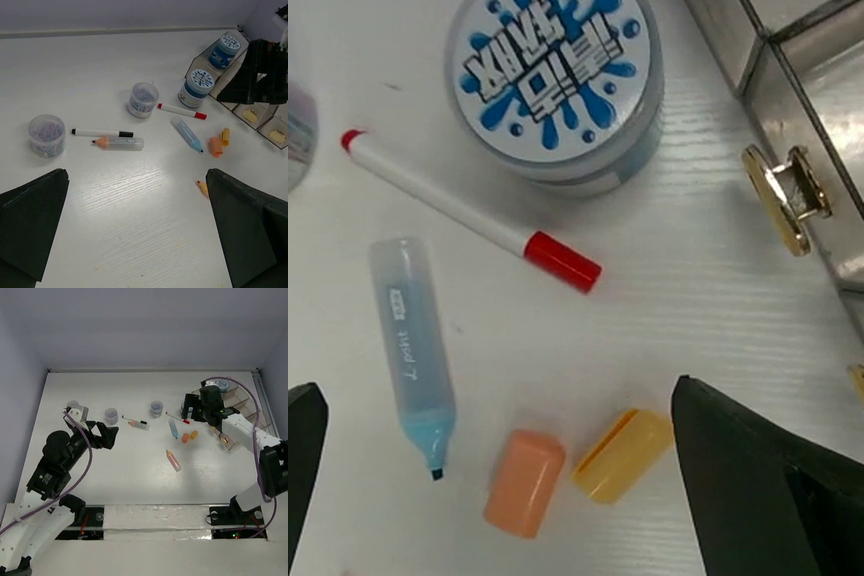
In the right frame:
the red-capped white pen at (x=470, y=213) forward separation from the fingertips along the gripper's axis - 114 millimeters.
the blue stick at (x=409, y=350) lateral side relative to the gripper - Left.
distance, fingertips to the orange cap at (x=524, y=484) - 109 millimeters.
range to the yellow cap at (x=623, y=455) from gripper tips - 102 millimeters.
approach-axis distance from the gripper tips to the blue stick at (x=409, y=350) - 72 millimeters.
